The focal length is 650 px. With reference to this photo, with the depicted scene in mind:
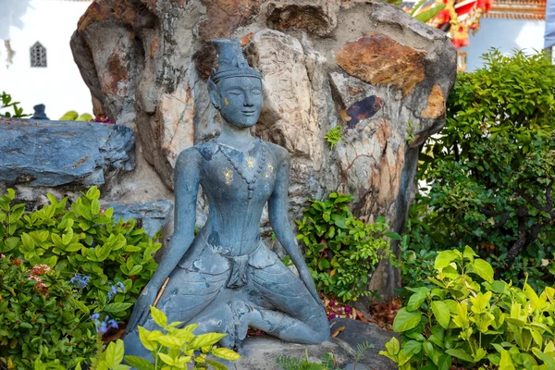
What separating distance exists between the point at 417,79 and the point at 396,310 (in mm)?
1595

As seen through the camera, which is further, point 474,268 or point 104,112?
point 104,112

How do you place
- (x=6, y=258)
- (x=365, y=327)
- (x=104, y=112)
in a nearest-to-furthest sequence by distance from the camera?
(x=6, y=258) → (x=365, y=327) → (x=104, y=112)

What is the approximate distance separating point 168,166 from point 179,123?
0.28 meters

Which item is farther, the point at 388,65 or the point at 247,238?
the point at 388,65

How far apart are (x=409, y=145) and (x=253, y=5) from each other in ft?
4.81

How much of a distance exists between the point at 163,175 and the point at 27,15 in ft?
27.9

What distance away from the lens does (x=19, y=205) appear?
133 inches

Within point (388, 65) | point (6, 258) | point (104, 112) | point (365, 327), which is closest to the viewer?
point (6, 258)

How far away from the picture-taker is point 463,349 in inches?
107

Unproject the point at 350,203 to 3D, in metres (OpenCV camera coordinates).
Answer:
(0.48, 0.12, 4.27)

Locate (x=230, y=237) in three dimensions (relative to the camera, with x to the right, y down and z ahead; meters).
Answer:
(-0.22, 0.25, 3.09)

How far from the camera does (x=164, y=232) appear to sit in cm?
406

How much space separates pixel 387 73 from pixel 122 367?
2874mm

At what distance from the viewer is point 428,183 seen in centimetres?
497

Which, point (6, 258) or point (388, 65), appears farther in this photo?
point (388, 65)

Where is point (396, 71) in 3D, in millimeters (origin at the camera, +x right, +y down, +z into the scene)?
(796, -758, 4367)

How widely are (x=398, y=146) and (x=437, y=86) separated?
557 millimetres

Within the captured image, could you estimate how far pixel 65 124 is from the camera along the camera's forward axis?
4.20 m

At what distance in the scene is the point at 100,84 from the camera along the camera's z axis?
5043mm

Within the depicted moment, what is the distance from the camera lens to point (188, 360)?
205 cm

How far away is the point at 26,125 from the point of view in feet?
13.4

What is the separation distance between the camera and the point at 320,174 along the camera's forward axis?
13.8ft
